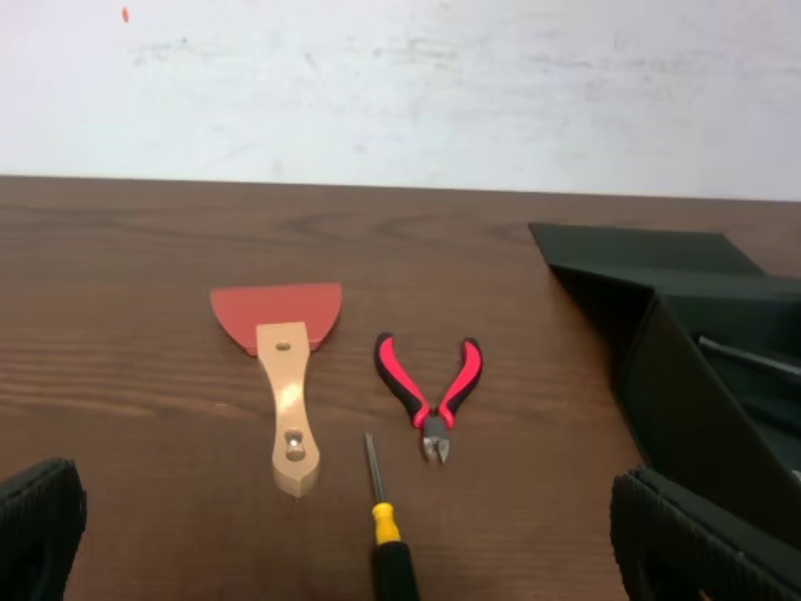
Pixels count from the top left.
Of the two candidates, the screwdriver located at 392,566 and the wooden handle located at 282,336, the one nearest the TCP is the screwdriver.
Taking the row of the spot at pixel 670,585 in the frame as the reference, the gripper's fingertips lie above it.
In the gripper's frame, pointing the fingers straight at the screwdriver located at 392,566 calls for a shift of 0.8 inches to the right and 5.5 inches down.
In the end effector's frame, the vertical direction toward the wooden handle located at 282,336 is down.
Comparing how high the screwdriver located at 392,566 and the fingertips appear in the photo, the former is lower.
